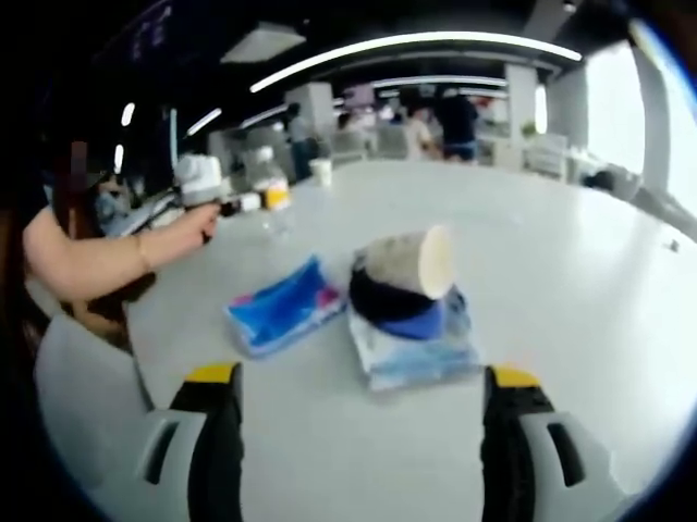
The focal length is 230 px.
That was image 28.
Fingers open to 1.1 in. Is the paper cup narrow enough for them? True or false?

false

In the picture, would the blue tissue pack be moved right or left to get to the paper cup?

right

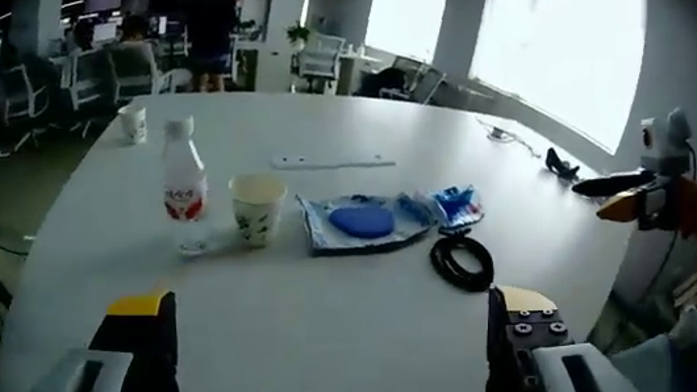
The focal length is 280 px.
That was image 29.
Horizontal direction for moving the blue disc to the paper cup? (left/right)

left

